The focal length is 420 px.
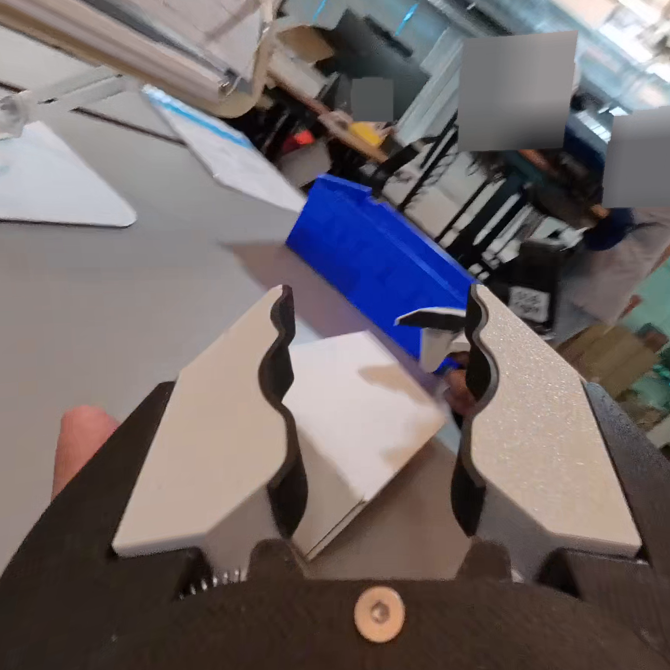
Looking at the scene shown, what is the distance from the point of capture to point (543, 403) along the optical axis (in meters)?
0.08

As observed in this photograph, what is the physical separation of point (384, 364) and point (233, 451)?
0.27 metres

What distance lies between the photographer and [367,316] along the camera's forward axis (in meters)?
0.55

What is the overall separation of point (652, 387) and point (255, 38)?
5687mm

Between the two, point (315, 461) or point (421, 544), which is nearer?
point (315, 461)

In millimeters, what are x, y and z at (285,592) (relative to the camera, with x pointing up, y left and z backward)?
(-32, 6, -54)

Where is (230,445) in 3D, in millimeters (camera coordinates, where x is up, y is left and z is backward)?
(-20, 18, -80)

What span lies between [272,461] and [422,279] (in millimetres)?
451

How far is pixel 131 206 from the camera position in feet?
1.33

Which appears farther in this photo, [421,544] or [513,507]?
[421,544]

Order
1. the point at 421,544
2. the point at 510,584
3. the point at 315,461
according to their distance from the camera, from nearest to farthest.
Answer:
the point at 510,584, the point at 315,461, the point at 421,544

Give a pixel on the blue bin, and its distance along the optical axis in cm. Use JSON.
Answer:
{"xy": [373, 257], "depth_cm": 52.0}

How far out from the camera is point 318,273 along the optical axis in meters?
0.56

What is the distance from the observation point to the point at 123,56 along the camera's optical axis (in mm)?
254

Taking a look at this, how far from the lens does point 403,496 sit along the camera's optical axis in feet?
1.04

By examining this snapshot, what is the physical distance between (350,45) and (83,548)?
2.89 m

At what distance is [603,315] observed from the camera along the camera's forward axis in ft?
6.14

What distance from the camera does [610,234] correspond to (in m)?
1.58
